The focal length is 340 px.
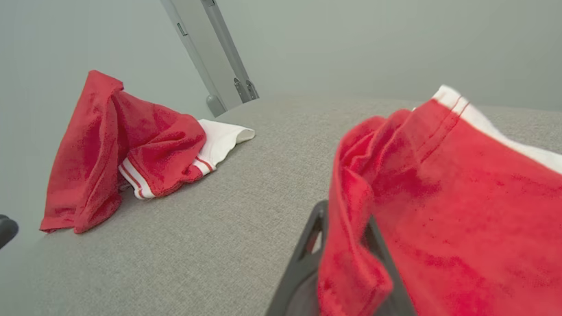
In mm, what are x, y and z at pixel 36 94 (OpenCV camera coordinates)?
(-537, -138, 830)

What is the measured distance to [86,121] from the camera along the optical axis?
40.9 cm

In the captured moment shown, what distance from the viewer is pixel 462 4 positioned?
1.816 ft

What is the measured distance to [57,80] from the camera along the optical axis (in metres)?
0.855

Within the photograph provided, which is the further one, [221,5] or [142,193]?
[221,5]

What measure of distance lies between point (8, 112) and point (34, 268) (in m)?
0.540

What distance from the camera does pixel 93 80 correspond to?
40.7 cm

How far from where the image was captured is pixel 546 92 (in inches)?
20.56

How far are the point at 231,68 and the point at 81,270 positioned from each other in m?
0.950

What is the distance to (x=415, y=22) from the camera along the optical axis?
637mm

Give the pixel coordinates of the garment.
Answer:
[506,266]

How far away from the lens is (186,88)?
43.24 inches

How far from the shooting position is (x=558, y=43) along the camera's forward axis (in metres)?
0.475

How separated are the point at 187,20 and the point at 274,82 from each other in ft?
1.006

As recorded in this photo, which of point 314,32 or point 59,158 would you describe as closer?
point 59,158

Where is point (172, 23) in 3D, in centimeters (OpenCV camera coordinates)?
(-30.2, -38.0, 104.0)

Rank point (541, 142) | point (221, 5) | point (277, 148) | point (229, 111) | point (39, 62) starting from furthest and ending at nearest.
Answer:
1. point (221, 5)
2. point (39, 62)
3. point (229, 111)
4. point (277, 148)
5. point (541, 142)

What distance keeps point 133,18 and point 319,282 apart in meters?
1.040
